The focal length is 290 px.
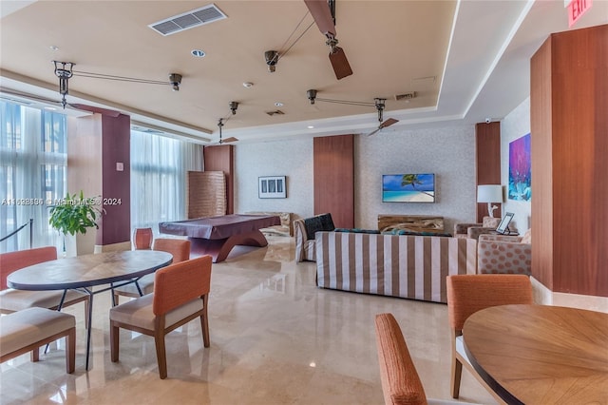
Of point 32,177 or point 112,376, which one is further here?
point 32,177

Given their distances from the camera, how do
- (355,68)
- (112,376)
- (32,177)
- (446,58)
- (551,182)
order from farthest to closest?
(32,177) > (355,68) > (446,58) > (551,182) > (112,376)

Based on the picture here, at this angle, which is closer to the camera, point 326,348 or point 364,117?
point 326,348

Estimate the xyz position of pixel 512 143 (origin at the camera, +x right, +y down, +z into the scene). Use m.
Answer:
(3.65, -1.04, 5.10)

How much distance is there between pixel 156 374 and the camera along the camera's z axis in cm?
212

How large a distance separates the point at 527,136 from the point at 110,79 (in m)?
6.14

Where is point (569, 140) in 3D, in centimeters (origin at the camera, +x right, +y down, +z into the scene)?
(221, -52, 243)

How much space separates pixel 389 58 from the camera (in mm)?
3662

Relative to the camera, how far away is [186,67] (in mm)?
3855

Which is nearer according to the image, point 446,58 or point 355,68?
point 446,58

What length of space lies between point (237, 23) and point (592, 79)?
313cm

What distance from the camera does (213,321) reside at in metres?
2.98

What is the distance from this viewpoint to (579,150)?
239cm

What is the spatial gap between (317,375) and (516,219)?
4597 mm

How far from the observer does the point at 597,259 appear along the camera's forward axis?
2.36m

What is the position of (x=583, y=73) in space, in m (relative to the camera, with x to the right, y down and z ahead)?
(2.30, -1.06, 2.40)

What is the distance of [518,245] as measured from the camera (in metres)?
2.99

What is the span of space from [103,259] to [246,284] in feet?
6.33

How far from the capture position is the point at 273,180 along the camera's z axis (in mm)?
8609

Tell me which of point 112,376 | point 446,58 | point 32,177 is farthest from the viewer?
point 32,177

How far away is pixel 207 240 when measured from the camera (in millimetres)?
5684

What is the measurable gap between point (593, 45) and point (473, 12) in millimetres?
1001

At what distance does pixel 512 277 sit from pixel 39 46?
501 centimetres
